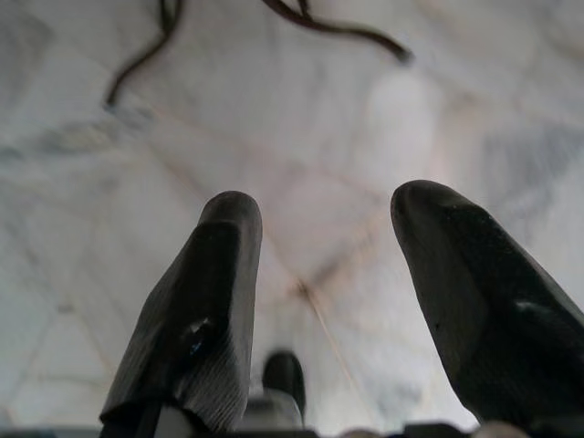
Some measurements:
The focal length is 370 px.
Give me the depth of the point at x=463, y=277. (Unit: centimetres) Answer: Roughly 6.5 cm from the viewpoint.
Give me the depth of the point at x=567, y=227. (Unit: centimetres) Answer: Roughly 61.5 cm from the viewpoint.
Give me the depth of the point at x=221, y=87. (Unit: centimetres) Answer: Roughly 78.8 cm from the viewpoint.
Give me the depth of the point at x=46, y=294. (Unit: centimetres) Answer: Roughly 70.4 cm from the viewpoint.
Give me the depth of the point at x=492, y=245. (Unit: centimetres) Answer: Roughly 6.4 cm from the viewpoint.
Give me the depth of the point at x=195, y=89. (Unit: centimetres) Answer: Roughly 79.0 cm from the viewpoint.
